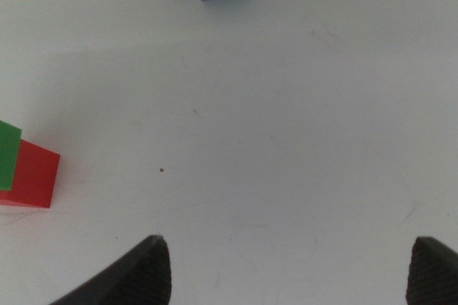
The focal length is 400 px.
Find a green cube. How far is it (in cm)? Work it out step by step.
Pixel: (3, 134)
Opposite edges: (4, 123), (4, 189)
Size in pixels = 189 - 123 = 66 px
Real size ≈ 5.1 cm
Depth = focal length · real size / size in pixels = 400 · 5.1 / 66 = 30.9 cm
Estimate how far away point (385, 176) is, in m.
0.32
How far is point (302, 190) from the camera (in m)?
0.33
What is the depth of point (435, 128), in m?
0.33
